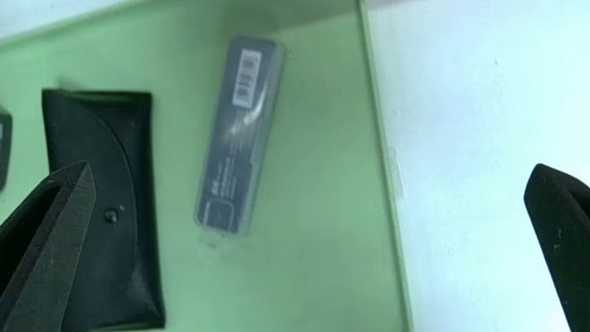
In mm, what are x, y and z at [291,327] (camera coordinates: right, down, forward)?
(-3, 106, 368)

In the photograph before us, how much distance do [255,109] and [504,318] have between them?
0.636 ft

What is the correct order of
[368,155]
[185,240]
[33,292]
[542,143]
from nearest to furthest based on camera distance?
[33,292], [542,143], [368,155], [185,240]

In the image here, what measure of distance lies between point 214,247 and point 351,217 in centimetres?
9.6

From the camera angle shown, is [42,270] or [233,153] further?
[233,153]

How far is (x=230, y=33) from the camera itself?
380 mm

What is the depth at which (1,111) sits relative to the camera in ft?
1.416

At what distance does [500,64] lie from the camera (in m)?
0.336

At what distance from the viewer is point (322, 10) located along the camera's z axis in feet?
1.192

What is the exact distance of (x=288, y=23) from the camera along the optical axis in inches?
14.55

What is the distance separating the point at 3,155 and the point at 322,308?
267mm

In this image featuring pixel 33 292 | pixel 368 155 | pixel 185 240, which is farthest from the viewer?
pixel 185 240

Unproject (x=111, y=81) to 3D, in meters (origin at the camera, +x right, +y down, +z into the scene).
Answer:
(-0.131, -0.060, 0.405)

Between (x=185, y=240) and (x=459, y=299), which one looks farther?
(x=185, y=240)

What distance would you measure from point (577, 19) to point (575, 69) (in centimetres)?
2.7

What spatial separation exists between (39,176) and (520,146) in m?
0.334

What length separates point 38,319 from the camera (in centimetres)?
8.6

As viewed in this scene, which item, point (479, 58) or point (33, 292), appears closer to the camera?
point (33, 292)

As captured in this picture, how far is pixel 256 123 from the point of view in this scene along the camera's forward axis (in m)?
0.359

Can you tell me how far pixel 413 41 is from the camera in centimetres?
35.0

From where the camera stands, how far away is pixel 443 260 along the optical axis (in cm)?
34.3

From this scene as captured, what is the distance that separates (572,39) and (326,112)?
142 millimetres

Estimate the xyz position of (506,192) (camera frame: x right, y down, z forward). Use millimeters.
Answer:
(120, 16, 334)
